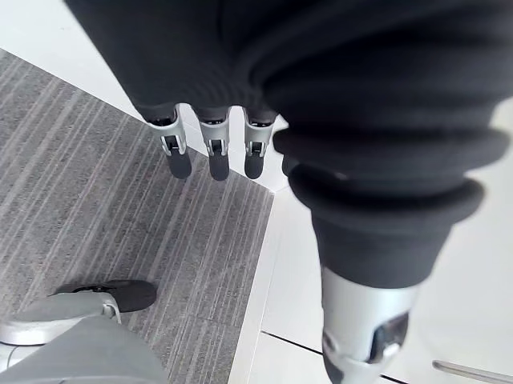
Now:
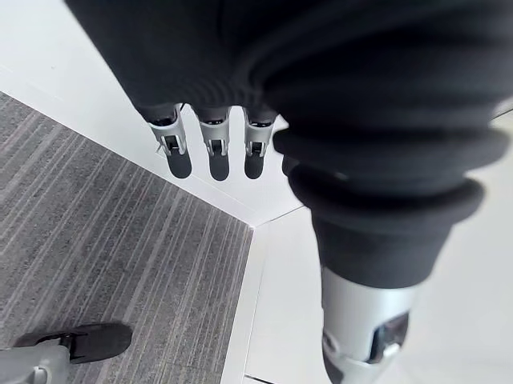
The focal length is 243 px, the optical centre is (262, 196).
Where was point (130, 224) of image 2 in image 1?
[151, 188]
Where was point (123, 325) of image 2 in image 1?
[148, 282]
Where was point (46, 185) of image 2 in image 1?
[71, 150]
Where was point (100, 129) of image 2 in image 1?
[115, 92]
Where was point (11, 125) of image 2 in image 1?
[34, 92]
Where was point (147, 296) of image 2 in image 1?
[170, 255]
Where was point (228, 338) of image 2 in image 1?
[247, 298]
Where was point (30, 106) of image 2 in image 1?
[50, 72]
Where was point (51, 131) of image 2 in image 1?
[72, 97]
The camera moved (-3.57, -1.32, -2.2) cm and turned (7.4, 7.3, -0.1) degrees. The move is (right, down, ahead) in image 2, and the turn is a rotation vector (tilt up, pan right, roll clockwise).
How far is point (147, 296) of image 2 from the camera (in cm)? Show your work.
Same point in image 1: (170, 255)
Lens distortion: small
With the camera's turn undone = (170, 255) rotated by (-7.4, -7.3, 0.1) degrees = (127, 294)
Shift in x = 127 − 147 = -20 px
Pixels from centre = 127 − 262 = -135 px
Depth = (focal length × move right − pixels from centre × move ahead) ÷ shift = (243 × (-3.57) − (-135) × (-2.2)) ÷ (-20) = (-867.51 − 297) ÷ (-20) = -1164.51 ÷ (-20) = 58.2 cm
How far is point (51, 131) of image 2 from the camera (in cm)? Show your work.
Same point in image 1: (72, 97)
Lens distortion: small
With the camera's turn undone = (72, 97) rotated by (-7.4, -7.3, 0.1) degrees = (27, 122)
Shift in x = 27 − 51 = -24 px
Pixels from centre = 27 − 262 = -235 px
Depth = (focal length × move right − pixels from centre × move ahead) ÷ shift = (243 × (-3.57) − (-235) × (-2.2)) ÷ (-24) = (-867.51 − 517) ÷ (-24) = -1384.51 ÷ (-24) = 57.7 cm
